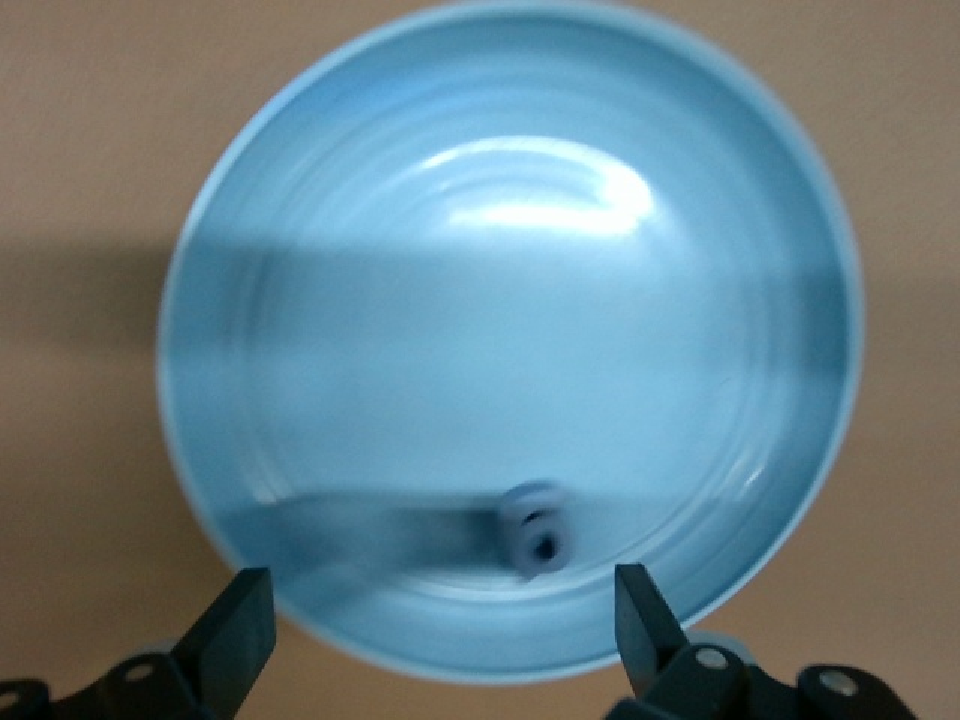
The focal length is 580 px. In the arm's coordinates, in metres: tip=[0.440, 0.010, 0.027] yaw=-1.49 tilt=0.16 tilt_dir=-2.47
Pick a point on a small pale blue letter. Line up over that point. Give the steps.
Small pale blue letter: pixel (531, 533)
Going straight down, the gripper lands at: (441, 520)
Offset right in the image ≈ 0.029 m
Offset up in the image ≈ -0.002 m
Image right, in the arm's axes = (cos(yaw), sin(yaw)) = (cos(-1.49), sin(-1.49)) = (0.081, -0.997)
Image up, in the arm's axes = (-sin(yaw), cos(yaw)) = (0.997, 0.081)
Move = offset right × image right + offset up × image up = 0.029 × (0.081, -0.997) + (-0.002) × (0.997, 0.081) = (0.000, -0.029) m
New position = tip + move = (0.440, 0.010) + (0.000, -0.029) = (0.440, -0.019) m
Length of the move = √(0.000² + (-0.029)²) = 0.029 m
Lined up before moving (within 0.02 m)? 0.029 ≥ 0.02, so no
